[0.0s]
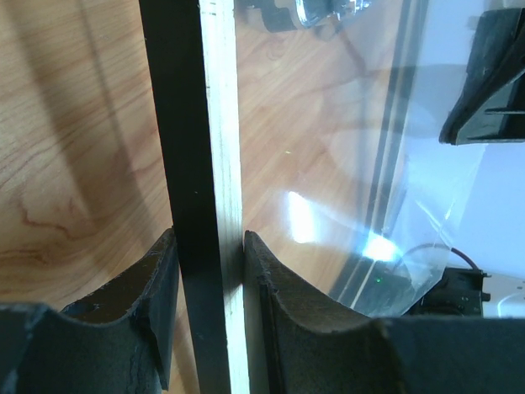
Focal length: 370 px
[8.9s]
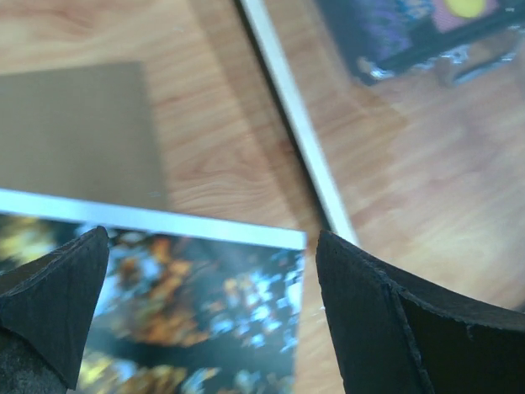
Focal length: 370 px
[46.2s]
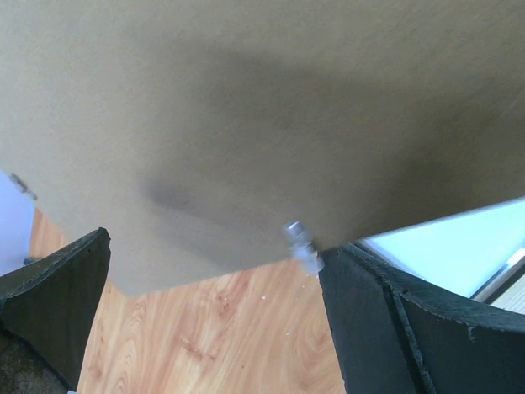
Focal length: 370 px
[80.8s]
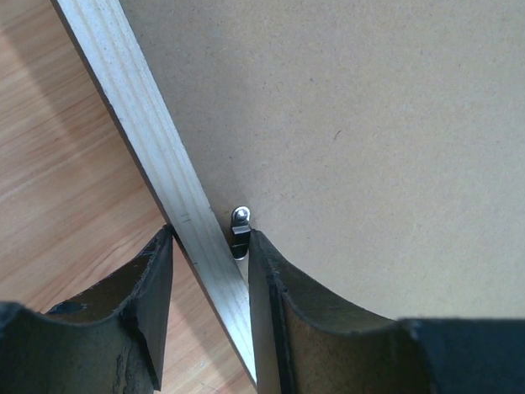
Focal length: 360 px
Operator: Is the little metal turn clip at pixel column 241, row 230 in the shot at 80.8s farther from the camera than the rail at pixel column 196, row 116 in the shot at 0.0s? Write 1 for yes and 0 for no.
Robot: 1
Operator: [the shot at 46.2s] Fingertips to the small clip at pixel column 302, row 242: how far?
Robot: approximately 36 mm
